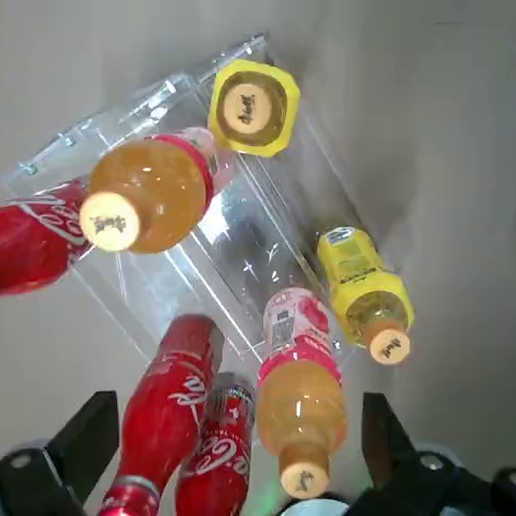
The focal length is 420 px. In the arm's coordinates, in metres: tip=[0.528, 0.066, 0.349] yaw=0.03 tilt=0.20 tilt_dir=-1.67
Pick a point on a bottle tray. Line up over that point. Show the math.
Bottle tray: at (242, 235)
Going straight down, the gripper lands at: (270, 211)
Gap right in the image ≈ -0.033 m
Gap up in the image ≈ -0.030 m
Image right, in the arm's axes = (cos(yaw), sin(yaw)) = (cos(0.03), sin(0.03)) = (1.000, 0.030)
Image up, in the arm's axes = (-sin(yaw), cos(yaw)) = (-0.030, 1.000)
Move = gap right · image right + gap up · image up = -0.033 · (1.000, 0.030) + (-0.030) · (-0.030, 1.000) = (-0.032, -0.031) m
New position = tip + move = (0.528, 0.066) + (-0.032, -0.031) = (0.496, 0.035) m
Length of the move = √((-0.032)² + (-0.031)²) = 0.045 m
Lined up to begin with (within 0.02 m)? 0.045 ≥ 0.02, so no
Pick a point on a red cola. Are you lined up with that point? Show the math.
Red cola: at (175, 391)
Going straight down, the gripper lands at: (270, 211)
Gap right in the image ≈ -0.054 m
Gap up in the image ≈ -0.066 m
Image right, in the arm's axes = (cos(yaw), sin(yaw)) = (cos(0.03), sin(0.03)) = (1.000, 0.030)
Image up, in the arm's axes = (-sin(yaw), cos(yaw)) = (-0.030, 1.000)
Move = gap right · image right + gap up · image up = -0.054 · (1.000, 0.030) + (-0.066) · (-0.030, 1.000) = (-0.052, -0.068) m
New position = tip + move = (0.528, 0.066) + (-0.052, -0.068) = (0.476, -0.002) m
Length of the move = √((-0.052)² + (-0.068)²) = 0.086 m
Lined up (within 0.02 m)? 0.086 ≥ 0.02, so no
